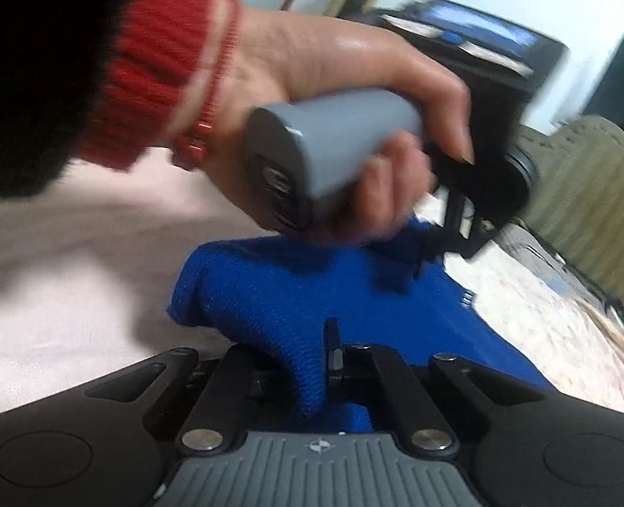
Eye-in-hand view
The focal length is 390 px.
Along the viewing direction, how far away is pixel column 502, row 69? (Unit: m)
It's about 0.145 m away.
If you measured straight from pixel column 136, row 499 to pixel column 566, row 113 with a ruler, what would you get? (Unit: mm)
Around 1630 mm.
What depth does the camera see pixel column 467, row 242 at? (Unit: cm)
Depth: 24.0 cm.
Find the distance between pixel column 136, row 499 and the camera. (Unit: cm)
About 4.2 cm.
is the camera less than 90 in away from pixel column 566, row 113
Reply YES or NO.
YES
